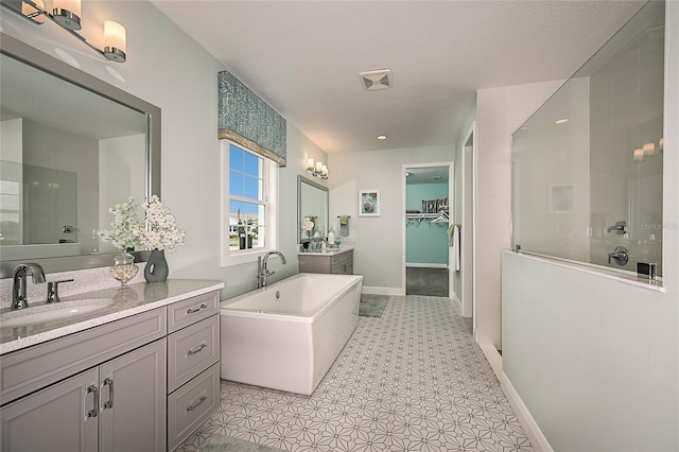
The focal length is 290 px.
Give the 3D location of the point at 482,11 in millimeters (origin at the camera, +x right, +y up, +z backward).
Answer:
(894, 1345, -1845)

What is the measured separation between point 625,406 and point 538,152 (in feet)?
5.38

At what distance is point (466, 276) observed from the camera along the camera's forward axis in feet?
12.9

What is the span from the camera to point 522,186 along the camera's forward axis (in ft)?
7.70

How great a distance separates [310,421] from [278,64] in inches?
105

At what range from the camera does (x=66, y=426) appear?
98cm

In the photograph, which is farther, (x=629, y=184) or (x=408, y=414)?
(x=408, y=414)

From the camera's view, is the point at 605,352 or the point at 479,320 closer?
the point at 605,352

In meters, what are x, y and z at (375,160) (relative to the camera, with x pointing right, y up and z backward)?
(0.63, 1.16, -5.23)

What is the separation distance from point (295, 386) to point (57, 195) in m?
1.74

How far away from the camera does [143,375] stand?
1.26 meters

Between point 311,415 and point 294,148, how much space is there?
3.14 m

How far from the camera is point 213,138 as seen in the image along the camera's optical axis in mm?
2430

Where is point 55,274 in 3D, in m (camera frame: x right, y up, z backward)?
(-1.31, -0.22, -1.36)

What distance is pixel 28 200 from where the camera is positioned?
1254 millimetres

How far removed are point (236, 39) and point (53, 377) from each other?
221 centimetres

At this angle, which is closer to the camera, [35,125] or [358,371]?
[35,125]

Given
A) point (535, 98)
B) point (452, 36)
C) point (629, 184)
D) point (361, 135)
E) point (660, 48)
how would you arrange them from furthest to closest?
point (361, 135), point (535, 98), point (452, 36), point (629, 184), point (660, 48)

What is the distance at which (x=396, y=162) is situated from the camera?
5.14m

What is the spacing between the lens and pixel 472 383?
7.30ft

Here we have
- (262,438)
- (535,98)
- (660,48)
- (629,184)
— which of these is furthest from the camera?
(535,98)

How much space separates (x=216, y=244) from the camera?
2.45m

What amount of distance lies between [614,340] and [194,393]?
1.87 m
